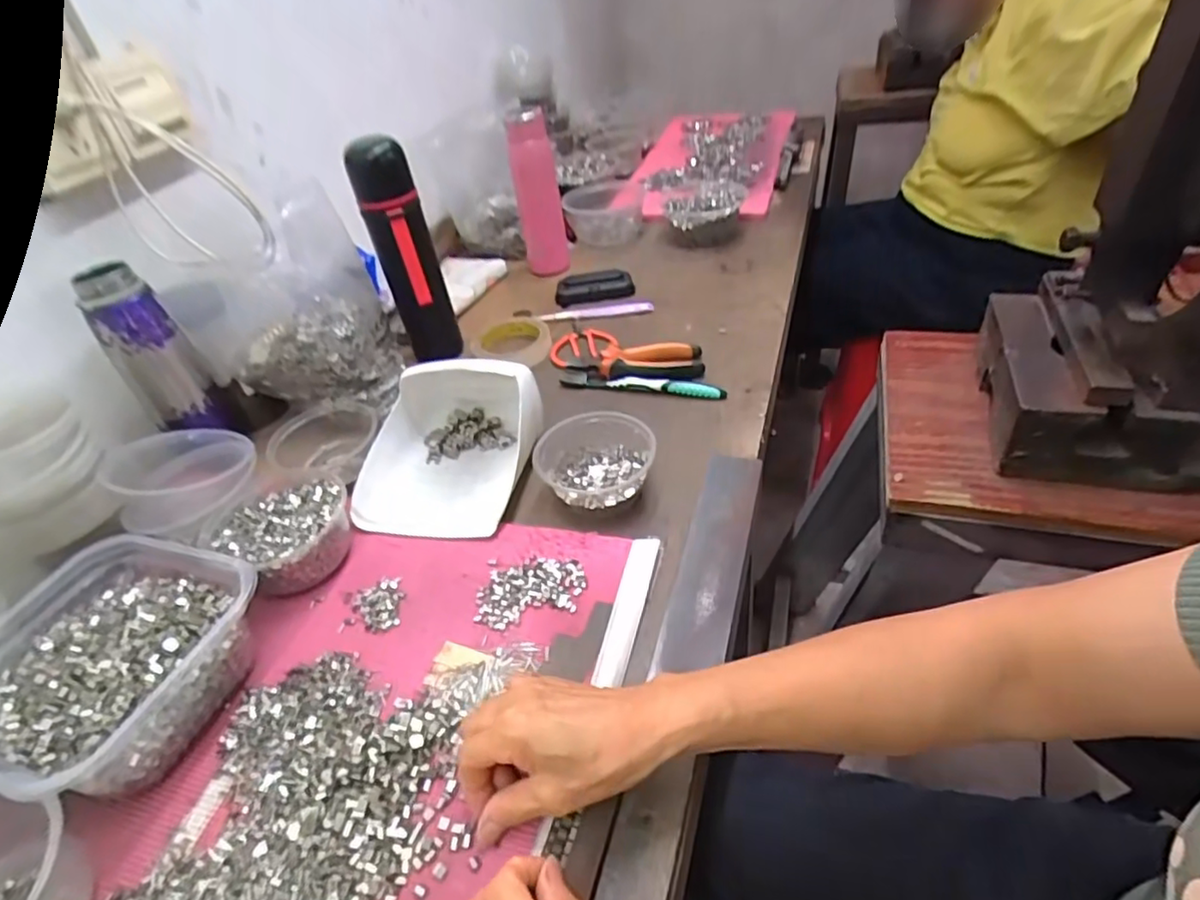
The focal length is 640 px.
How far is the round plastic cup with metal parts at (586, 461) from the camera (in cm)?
58.3
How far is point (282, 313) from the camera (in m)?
0.62
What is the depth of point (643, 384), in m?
0.70
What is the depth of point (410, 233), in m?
0.71
